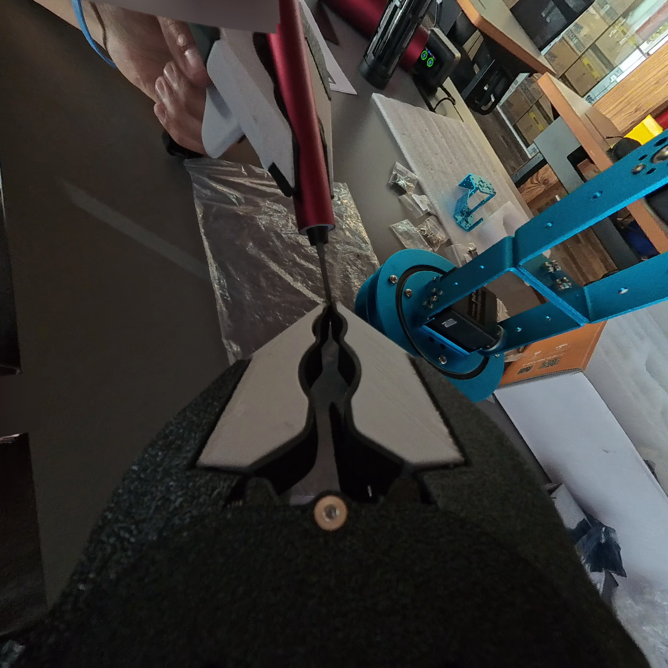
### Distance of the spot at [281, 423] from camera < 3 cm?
No.

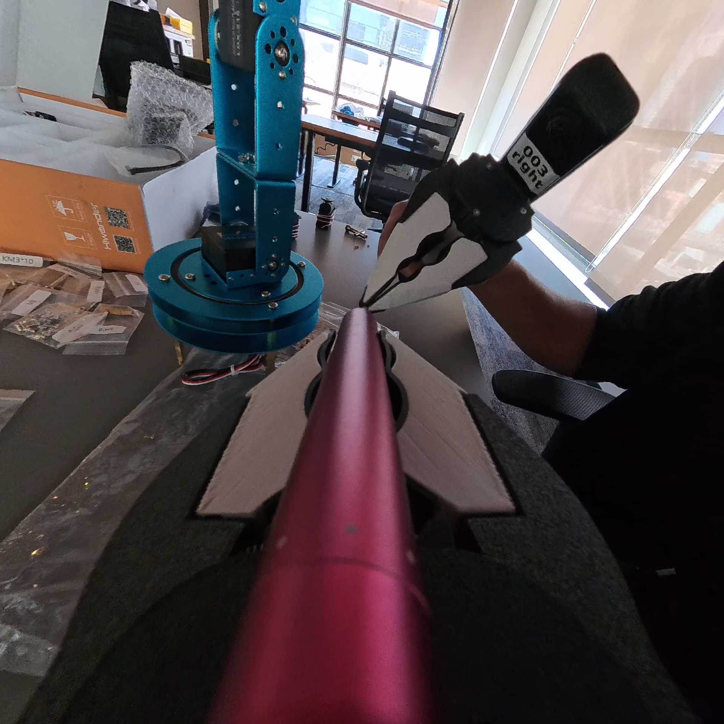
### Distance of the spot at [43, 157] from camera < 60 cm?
Yes.

